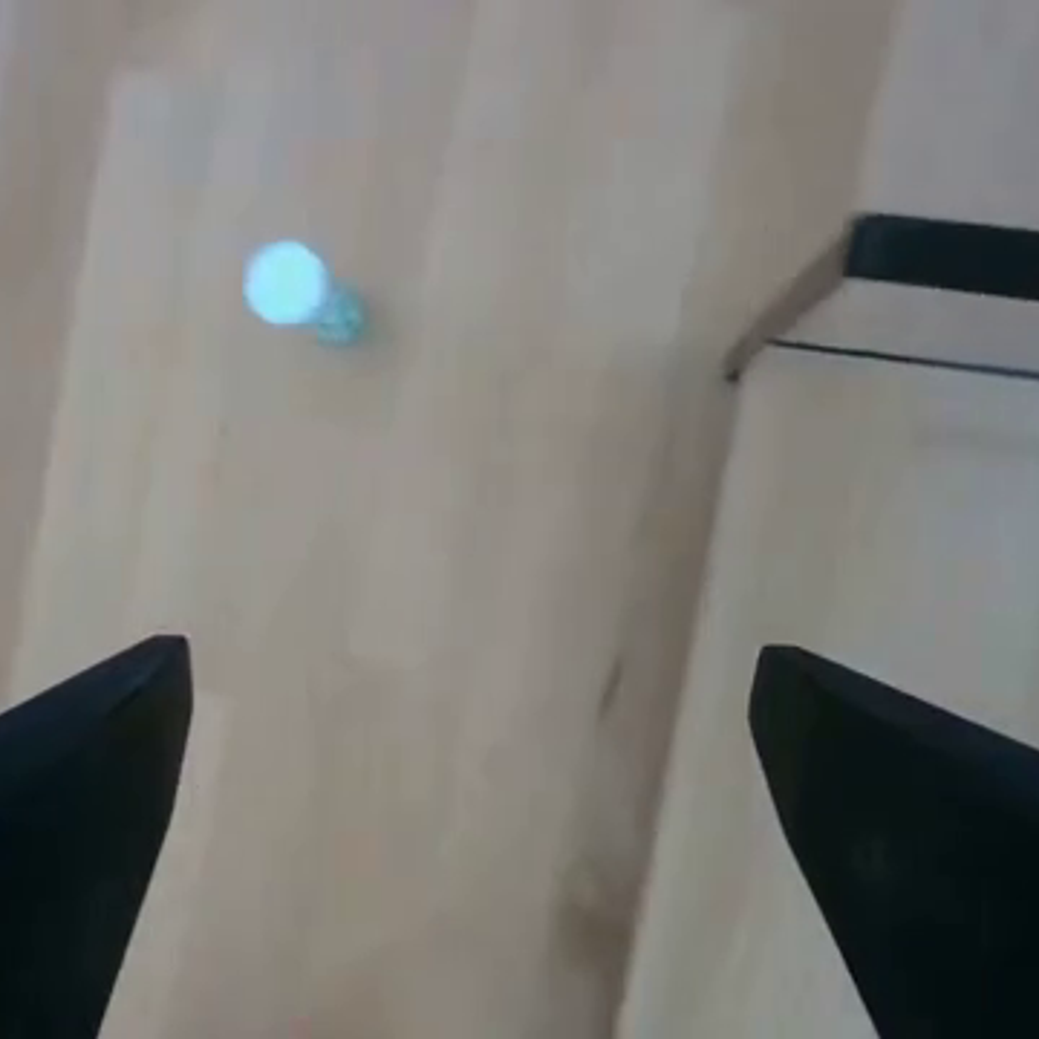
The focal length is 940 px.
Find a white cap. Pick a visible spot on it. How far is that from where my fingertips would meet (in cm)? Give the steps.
Where the fingertips would meet: pixel (476, 691), depth ≈ 11.0 cm
White cap: pixel (287, 272), depth ≈ 29.8 cm
Forward = object depth − fingertip depth = 29.8 − 11.0 = 18.8 cm
Right of the fingertips ≈ -4.3 cm
Down from the fingertips ≈ -10.1 cm
Total distance = √(forward² + right² + down²) = √(18.8² + (-4.3)² + (-10.1)²) = 21.8 cm
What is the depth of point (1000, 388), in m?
0.268
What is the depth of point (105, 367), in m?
0.381
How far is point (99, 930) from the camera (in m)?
0.082
